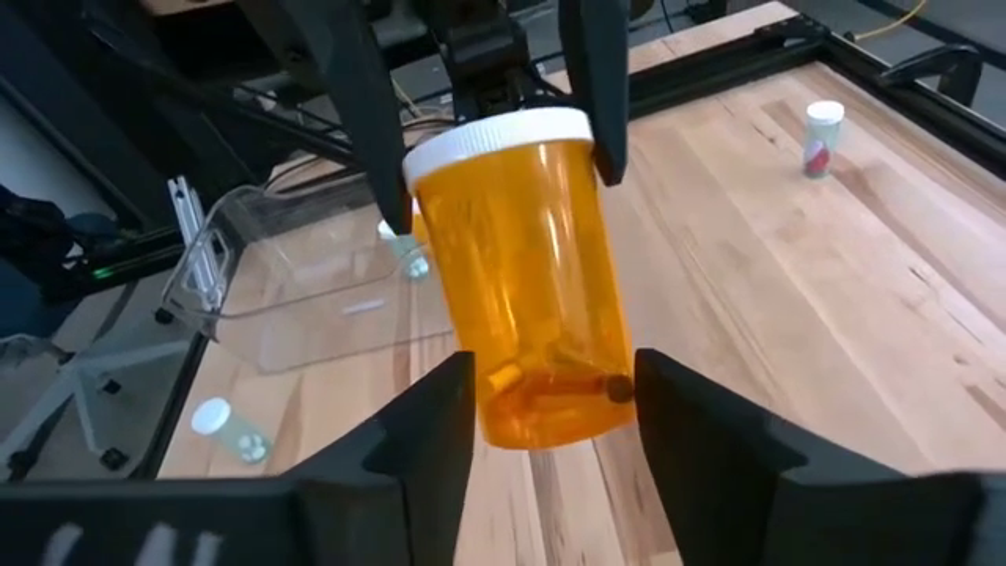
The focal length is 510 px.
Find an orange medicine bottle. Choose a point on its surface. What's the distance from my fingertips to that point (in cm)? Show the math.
Where the fingertips would meet: pixel (563, 369), depth ≈ 10.9 cm
Orange medicine bottle: pixel (500, 180), depth ≈ 10.1 cm
Forward = object depth - fingertip depth = 10.1 - 10.9 = -0.8 cm
Right of the fingertips ≈ -1.3 cm
Down from the fingertips ≈ -3.9 cm
Distance = √(forward² + right² + down²) = √((-0.8)² + (-1.3)² + (-3.9)²) = 4.2 cm
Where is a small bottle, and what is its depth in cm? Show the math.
Pixel: (826, 112)
Opposite edges: (820, 177), (826, 102)
Size in pixels = √((826 - 820)² + (177 - 102)²) = 75 px
Actual size ≈ 6.6 cm
Depth = focal length · actual size / size in pixels = 510 · 6.6 / 75 = 44.9 cm
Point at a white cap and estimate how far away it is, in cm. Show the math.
Pixel: (508, 131)
Opposite edges: (403, 165), (587, 116)
Size in pixels = √((587 - 403)² + (165 - 116)²) = 190 px
Actual size ≈ 4.0 cm
Depth = focal length · actual size / size in pixels = 510 · 4.0 / 190 = 10.7 cm
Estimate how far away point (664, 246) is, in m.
0.45
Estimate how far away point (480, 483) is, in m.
0.34
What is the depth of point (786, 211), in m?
0.44
